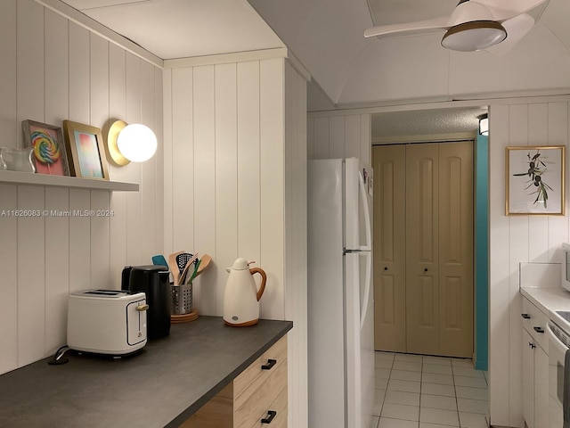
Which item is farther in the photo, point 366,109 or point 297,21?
point 366,109

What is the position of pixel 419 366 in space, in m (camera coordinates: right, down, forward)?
(1.29, 1.45, 4.63)

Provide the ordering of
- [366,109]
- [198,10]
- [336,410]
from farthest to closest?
1. [366,109]
2. [336,410]
3. [198,10]

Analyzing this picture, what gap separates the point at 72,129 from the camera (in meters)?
1.70

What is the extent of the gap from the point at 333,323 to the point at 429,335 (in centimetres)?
254

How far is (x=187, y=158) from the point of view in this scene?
2.27m

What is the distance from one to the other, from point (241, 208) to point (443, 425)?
2283 mm

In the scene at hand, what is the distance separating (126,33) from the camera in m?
1.95

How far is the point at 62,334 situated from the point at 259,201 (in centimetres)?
94

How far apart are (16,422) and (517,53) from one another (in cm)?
325

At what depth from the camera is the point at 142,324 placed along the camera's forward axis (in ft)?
5.45

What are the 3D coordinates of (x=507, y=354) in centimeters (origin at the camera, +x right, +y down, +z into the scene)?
(149, 94, 326)

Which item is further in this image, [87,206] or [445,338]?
[445,338]

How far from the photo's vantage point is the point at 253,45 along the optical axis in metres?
2.08

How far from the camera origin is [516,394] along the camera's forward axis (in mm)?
3240

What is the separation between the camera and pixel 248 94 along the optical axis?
2172mm

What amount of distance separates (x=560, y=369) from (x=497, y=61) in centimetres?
193

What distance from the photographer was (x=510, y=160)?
3.20 meters

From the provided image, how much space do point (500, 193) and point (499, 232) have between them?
0.84 ft

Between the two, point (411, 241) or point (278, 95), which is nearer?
point (278, 95)

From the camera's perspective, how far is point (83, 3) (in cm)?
168

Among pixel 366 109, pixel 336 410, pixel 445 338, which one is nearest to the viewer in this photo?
pixel 336 410

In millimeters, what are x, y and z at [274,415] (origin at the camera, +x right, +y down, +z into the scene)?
(-39, 764, 1844)
